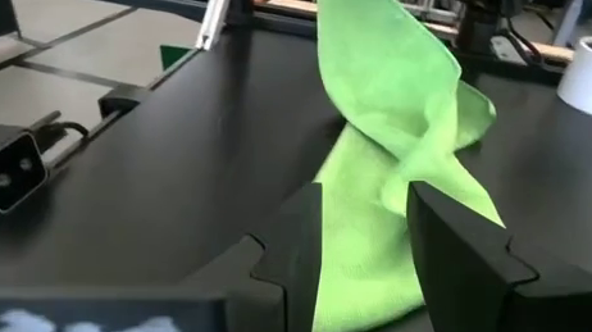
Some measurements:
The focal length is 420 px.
Distance from the fingertips to the green towel at (417, 114): 309 millimetres.
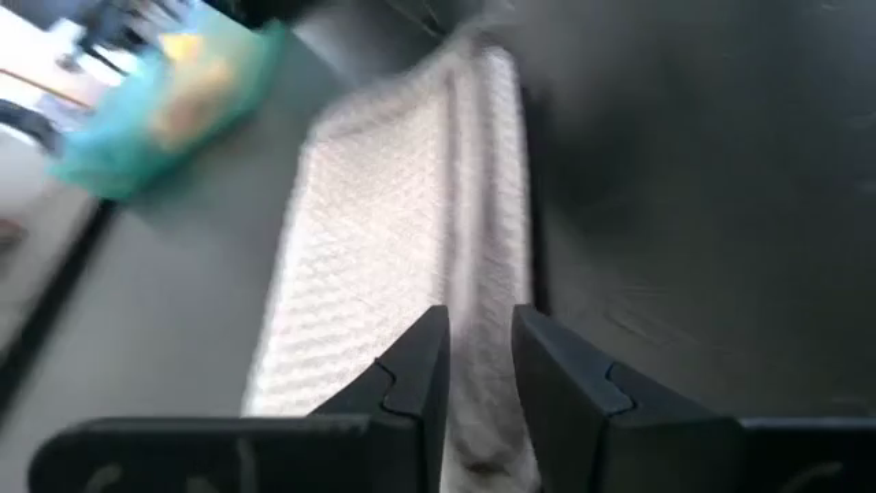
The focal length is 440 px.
Distance from the fingertips to the cloth at (405, 240): 73 millimetres.
